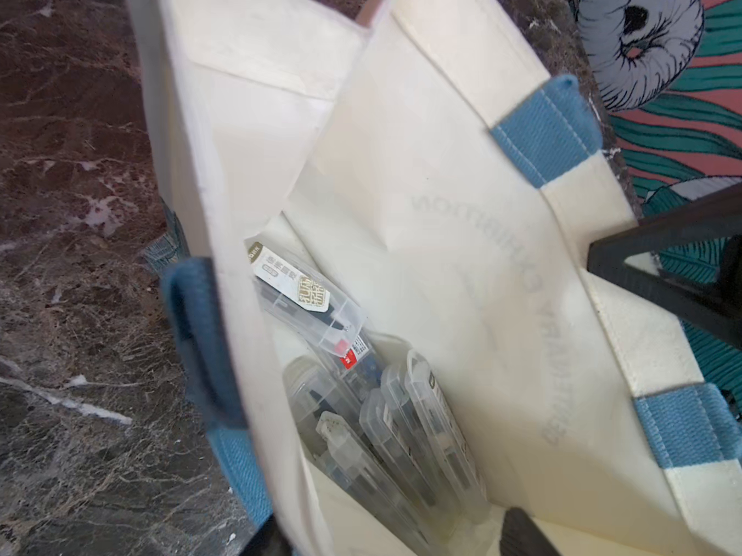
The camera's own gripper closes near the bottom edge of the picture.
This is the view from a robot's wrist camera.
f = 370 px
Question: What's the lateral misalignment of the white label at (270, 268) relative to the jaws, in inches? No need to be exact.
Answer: 3 in to the left.

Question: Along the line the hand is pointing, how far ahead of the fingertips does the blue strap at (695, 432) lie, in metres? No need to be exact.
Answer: About 0.08 m.

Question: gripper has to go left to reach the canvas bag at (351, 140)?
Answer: Yep.

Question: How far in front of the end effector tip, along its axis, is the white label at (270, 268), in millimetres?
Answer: About 179 mm.

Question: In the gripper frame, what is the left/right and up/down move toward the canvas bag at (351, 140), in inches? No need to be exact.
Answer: 1 in to the left; 3 in up.

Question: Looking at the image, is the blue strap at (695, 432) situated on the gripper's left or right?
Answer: Right.

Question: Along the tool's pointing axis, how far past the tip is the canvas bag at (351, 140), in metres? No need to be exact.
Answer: About 0.15 m.

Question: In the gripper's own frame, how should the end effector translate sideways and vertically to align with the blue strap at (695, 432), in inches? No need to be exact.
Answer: 6 in to the right; 2 in down.

